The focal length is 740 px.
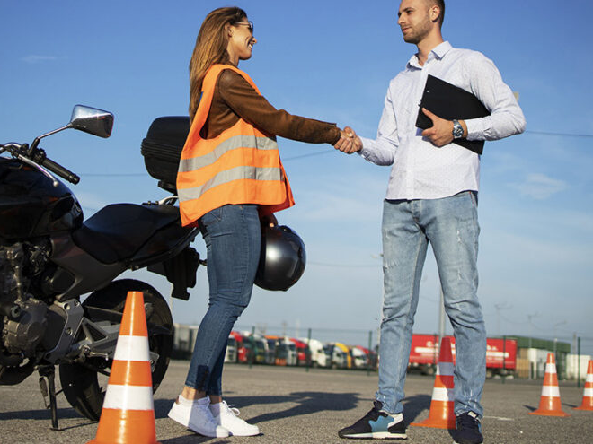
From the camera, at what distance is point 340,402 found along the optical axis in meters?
7.29

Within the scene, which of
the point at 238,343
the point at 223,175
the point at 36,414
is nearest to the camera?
the point at 223,175

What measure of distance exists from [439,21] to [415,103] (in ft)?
1.59

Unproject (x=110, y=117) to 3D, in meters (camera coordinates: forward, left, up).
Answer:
(3.49, 0.89, 0.50)

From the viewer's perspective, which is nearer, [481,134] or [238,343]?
[481,134]

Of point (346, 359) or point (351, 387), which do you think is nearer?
point (351, 387)

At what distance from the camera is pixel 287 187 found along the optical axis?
3.95m

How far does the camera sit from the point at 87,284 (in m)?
3.93

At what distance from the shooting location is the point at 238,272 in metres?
3.68

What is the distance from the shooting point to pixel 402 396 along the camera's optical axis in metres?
4.02

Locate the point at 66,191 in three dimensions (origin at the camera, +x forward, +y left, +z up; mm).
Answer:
(3793, 1196, 159)

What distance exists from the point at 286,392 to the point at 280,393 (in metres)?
0.39

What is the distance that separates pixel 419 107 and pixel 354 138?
1.27ft

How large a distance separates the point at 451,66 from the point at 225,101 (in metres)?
1.27

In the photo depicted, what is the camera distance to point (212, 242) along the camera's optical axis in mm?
3720

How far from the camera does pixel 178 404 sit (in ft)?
11.6

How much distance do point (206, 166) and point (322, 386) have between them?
29.4 feet

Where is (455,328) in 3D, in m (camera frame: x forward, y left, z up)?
(3.92, -0.82, -0.56)

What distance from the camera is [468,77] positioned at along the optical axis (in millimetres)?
4078

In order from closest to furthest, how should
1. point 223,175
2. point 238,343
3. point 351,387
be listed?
point 223,175, point 351,387, point 238,343

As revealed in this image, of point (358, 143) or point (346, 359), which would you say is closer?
point (358, 143)

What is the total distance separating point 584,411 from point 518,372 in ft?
120

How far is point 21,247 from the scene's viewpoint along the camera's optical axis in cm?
347
